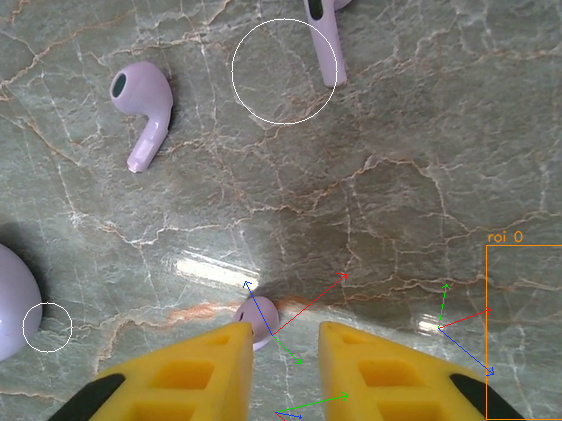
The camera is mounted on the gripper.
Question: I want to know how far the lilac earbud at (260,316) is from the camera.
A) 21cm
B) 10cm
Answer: B)

